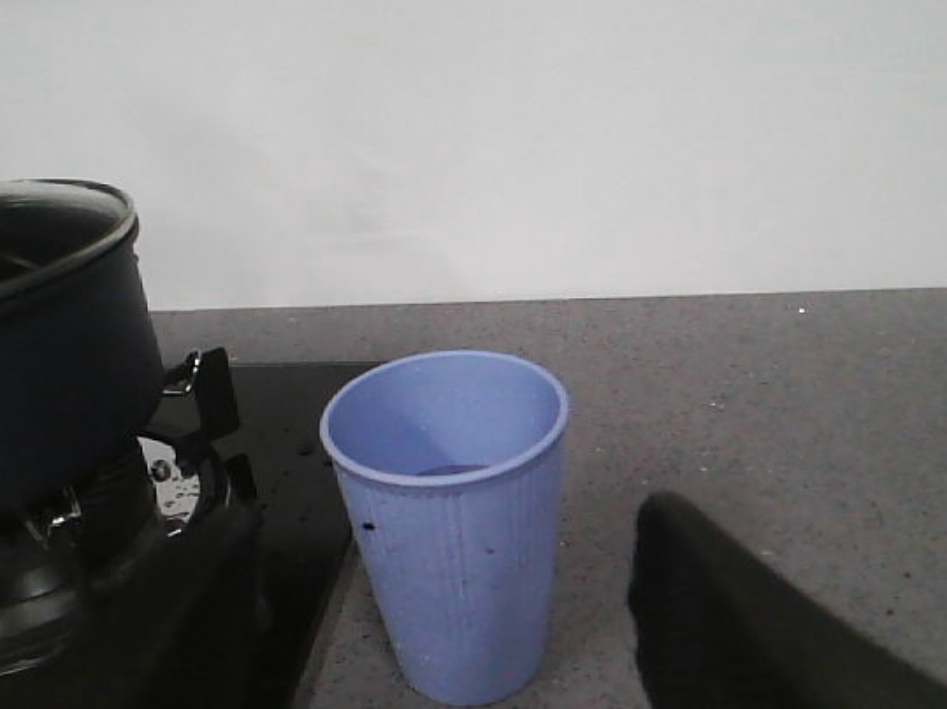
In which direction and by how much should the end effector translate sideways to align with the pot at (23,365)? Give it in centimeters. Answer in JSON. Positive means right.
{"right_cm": -14.6}
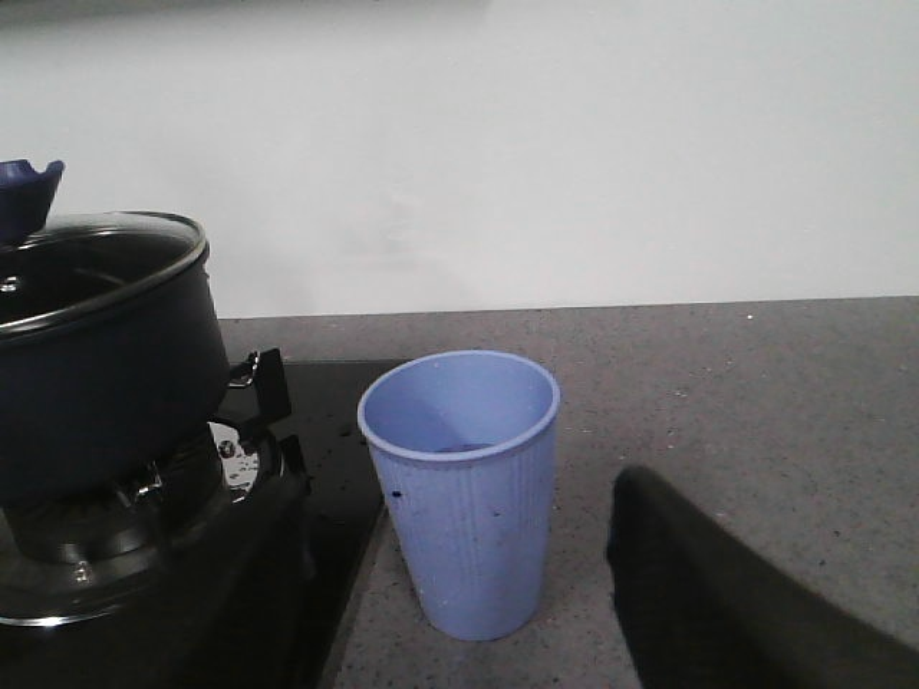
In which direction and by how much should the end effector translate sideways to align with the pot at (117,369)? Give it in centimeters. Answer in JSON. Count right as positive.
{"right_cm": -14.6}
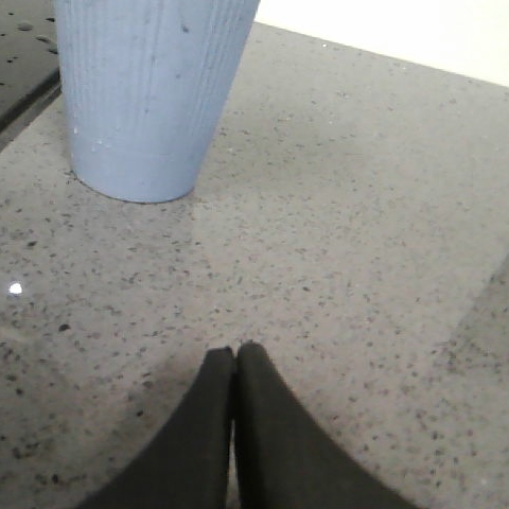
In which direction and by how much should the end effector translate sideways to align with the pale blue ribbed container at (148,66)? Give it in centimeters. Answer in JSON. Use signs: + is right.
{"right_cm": -3.0}
